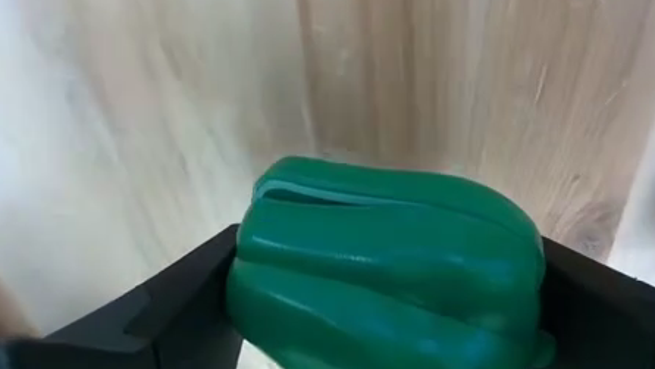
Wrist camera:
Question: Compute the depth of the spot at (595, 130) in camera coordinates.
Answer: ~10.8 centimeters.

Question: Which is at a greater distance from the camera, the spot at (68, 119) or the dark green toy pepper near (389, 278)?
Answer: The spot at (68, 119).

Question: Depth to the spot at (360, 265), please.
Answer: ~7.6 centimeters.

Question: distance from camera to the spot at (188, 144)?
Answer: ~11.0 centimeters.

